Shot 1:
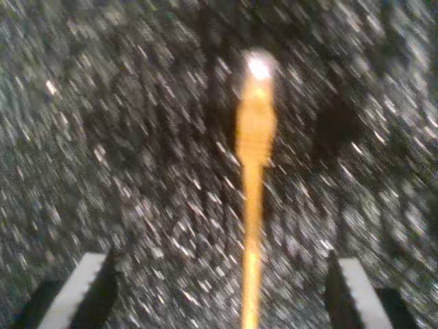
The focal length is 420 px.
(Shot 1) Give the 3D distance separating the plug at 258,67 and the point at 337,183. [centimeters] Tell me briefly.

They're about 5.7 centimeters apart.

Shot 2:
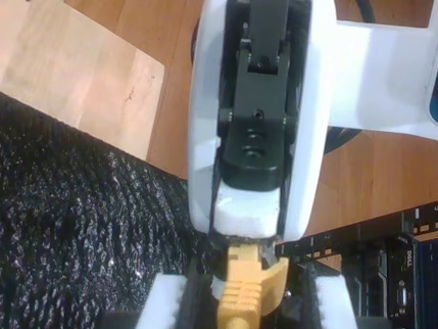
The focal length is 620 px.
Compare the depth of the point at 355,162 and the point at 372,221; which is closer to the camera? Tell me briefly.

The point at 372,221 is nearer.

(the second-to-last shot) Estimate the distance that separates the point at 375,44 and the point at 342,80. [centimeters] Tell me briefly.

I'd say 1.6 centimeters.

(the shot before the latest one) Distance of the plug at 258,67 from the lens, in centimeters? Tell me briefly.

It's roughly 15.3 centimeters from the lens.

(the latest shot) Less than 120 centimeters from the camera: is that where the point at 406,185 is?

No

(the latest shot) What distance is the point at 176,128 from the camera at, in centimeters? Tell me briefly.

The point at 176,128 sits about 179.2 centimeters away.

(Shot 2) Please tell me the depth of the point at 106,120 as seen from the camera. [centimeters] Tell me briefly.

70.2 centimeters or so.

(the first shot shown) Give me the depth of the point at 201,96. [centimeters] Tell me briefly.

Roughly 15.7 centimeters.

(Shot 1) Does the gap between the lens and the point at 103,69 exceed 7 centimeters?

Yes

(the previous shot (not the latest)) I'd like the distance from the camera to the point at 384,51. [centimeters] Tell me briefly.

Looks like 15.1 centimeters.

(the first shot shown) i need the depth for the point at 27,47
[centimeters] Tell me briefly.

The depth is 15.1 centimeters.

